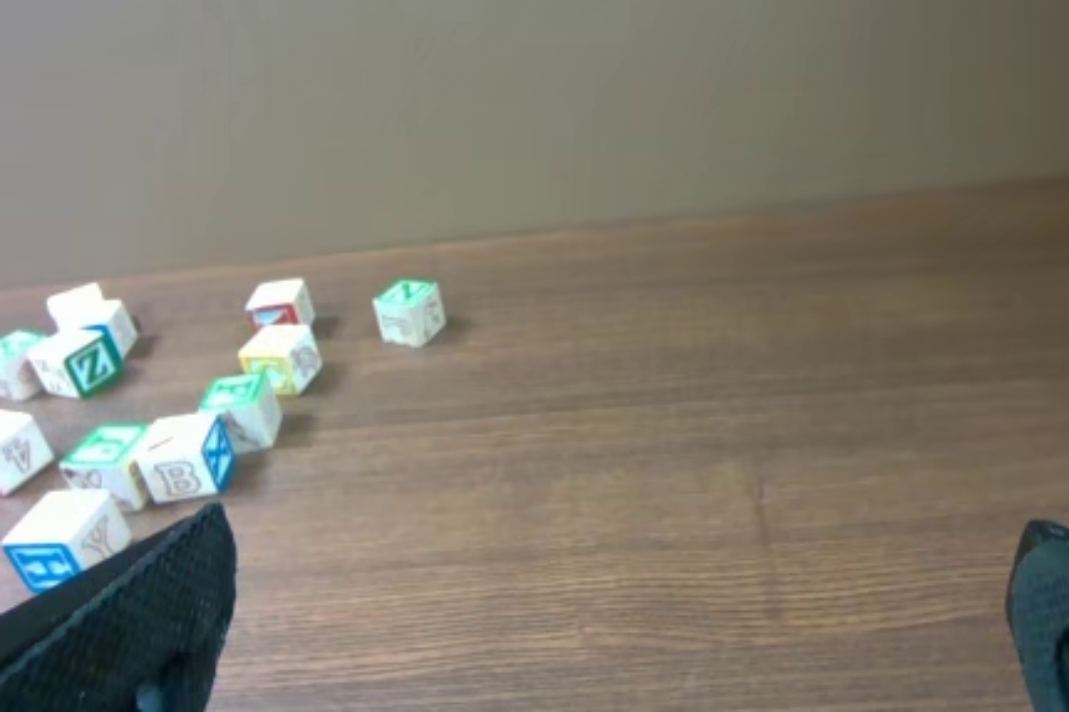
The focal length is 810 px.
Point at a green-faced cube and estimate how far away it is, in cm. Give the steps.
Pixel: (241, 400)
Endpoints: (236, 378), (246, 449)
Size in the image = sqrt((246 - 236)^2 + (449 - 378)^2) = 72 px
Physical size ≈ 3.7 cm
Depth = focal length * physical size / size in the image = 810 * 3.7 / 72 = 41.6 cm
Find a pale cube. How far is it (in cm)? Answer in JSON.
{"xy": [70, 534], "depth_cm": 32.9}
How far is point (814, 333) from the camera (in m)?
0.47
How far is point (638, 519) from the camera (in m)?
0.35
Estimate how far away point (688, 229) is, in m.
0.61
